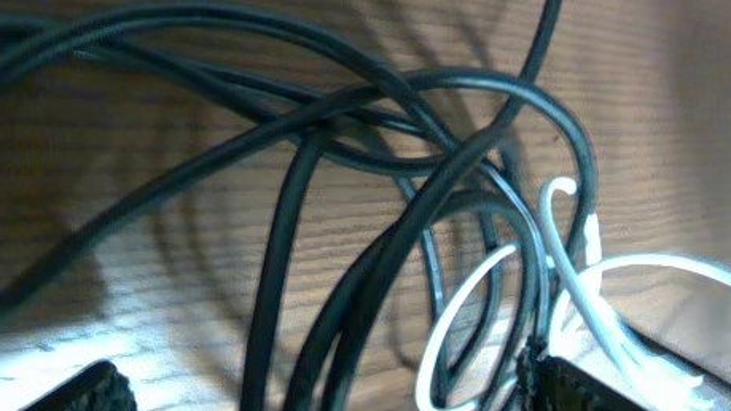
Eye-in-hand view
Work out how far point [271, 370] is from the camera's viewpoint.
Approximately 13.8 centimetres.
When you look at this photo, can you tell me which of the two, point [3, 56] or point [440, 282], is positioned farther away from the camera that took it?
Point [440, 282].
Depth estimate for point [82, 375], please.
Approximately 8.0 centimetres.
Given 16 centimetres, is point [61, 97] nearer the camera than that?
Yes.
